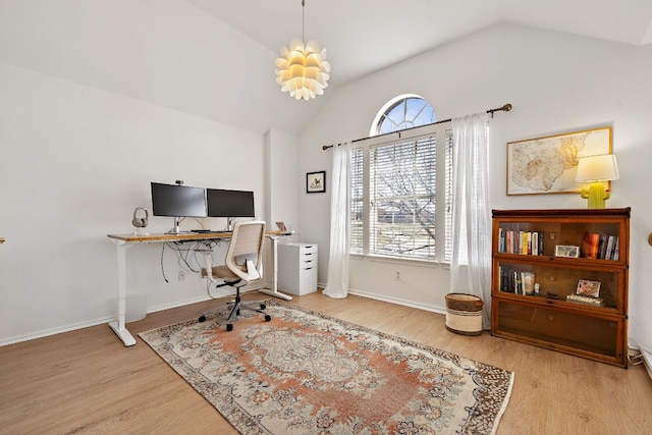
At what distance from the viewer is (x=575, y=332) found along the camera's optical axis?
7.89 feet

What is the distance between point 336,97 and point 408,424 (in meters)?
4.05

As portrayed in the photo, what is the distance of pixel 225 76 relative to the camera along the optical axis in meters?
3.55

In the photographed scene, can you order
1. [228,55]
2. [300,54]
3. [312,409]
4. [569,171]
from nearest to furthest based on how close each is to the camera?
[312,409] → [300,54] → [569,171] → [228,55]

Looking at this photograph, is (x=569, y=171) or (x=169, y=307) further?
(x=169, y=307)

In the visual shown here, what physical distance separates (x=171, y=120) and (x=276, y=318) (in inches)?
105

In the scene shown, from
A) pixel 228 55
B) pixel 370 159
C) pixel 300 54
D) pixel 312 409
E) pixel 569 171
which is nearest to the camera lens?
pixel 312 409

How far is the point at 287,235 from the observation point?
4777mm

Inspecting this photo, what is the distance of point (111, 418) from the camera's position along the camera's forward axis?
161 centimetres

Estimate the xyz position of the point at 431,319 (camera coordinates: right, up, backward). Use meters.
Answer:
(1.14, -1.10, -3.15)

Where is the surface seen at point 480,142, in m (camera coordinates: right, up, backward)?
(1.57, 0.77, -2.97)

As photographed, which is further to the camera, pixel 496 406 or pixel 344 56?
pixel 344 56

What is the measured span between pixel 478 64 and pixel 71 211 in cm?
439

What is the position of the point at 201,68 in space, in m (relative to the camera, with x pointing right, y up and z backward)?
(-1.42, 1.69, -3.33)

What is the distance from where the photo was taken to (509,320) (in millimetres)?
2695

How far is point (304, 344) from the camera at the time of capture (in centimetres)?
250

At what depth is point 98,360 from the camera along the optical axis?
227 cm

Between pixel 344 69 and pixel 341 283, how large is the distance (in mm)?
2881

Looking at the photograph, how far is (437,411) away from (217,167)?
364 cm

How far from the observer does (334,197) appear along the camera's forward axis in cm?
416

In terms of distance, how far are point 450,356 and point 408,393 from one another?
2.19 ft

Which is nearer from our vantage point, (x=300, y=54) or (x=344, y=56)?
(x=300, y=54)

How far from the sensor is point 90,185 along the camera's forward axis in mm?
2979
